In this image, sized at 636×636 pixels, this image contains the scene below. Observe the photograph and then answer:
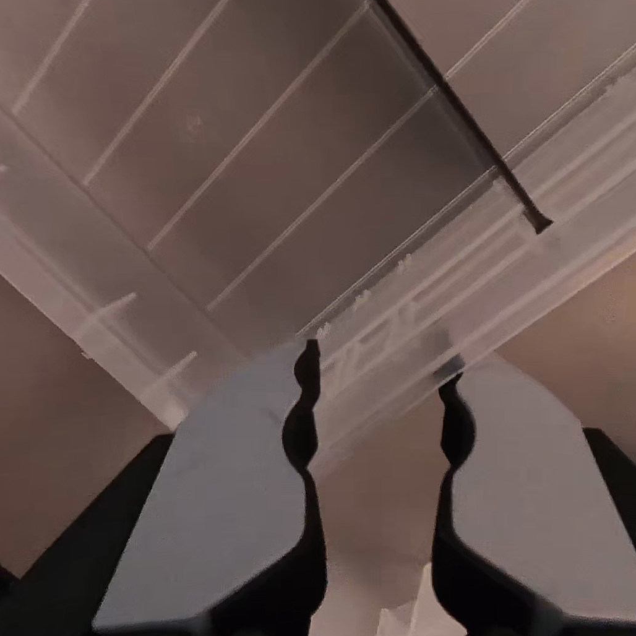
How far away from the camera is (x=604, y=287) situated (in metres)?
0.185

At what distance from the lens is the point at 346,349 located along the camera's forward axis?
173 millimetres

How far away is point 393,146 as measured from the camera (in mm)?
192

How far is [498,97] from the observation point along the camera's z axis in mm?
177

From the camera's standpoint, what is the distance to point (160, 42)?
204 millimetres

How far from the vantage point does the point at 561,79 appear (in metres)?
0.170

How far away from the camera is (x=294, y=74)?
0.194 metres

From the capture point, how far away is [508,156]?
0.181 metres

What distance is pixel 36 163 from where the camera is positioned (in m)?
0.221
